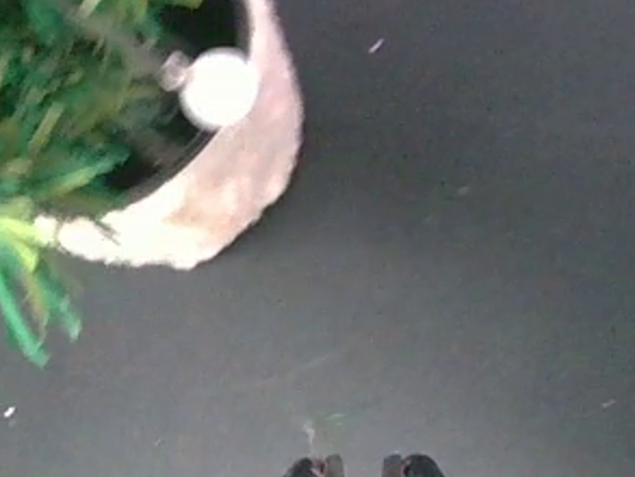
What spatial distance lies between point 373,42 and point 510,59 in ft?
0.158

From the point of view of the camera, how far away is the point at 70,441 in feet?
0.946

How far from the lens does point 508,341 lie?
255mm

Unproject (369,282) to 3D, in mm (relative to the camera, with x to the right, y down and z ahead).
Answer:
(17, 14, 273)

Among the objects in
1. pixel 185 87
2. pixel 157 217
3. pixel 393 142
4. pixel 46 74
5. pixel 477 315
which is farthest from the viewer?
pixel 393 142

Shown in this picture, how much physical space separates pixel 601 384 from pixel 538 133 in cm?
8.1

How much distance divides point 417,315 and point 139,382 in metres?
0.096

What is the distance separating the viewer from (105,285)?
0.985 feet

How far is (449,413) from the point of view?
255 millimetres

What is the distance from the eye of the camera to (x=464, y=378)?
256mm

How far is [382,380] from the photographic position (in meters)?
0.263

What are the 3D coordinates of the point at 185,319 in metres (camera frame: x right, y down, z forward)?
(-0.044, 0.027, 0.288)

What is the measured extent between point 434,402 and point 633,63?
12.4cm

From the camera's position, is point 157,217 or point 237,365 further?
point 237,365

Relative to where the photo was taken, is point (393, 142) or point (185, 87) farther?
point (393, 142)

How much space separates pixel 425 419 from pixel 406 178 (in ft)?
0.253

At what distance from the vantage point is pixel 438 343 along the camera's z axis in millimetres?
261

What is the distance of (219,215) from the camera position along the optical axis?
10.22 inches

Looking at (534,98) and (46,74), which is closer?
(46,74)

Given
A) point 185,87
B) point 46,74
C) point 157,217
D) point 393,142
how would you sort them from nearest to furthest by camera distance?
1. point 46,74
2. point 185,87
3. point 157,217
4. point 393,142

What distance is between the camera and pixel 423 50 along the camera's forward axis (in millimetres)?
290

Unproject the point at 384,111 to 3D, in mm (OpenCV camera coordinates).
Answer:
(23, -43, 287)

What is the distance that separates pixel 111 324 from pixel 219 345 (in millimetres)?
42
